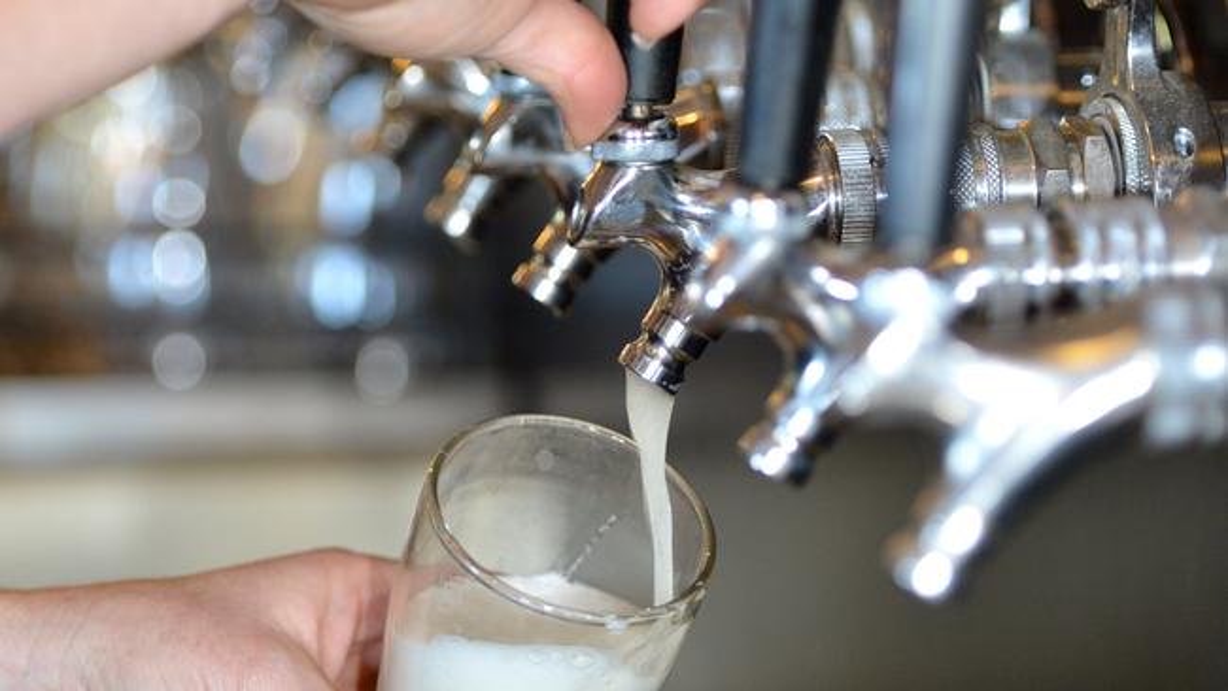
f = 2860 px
measured depth of the knurled chrome nut at (639, 142) ... 820 millimetres
the glass rim at (533, 599) camera depth ... 850 millimetres
lens-to-spot at pixel (956, 463) distance ... 659 millimetres
sensor-to-spot at pixel (1213, 21) distance ... 958 millimetres
distance camera to the spot at pixel (577, 529) ... 941 millimetres
point-to-point distance the glass rim at (533, 599)–the spot at pixel (1213, 21) ... 310 millimetres
depth of the spot at pixel (675, 4) ... 823 millimetres
estimated 3D distance, the spot at pixel (956, 463) to the knurled chrome nut at (639, 142) ... 196 millimetres
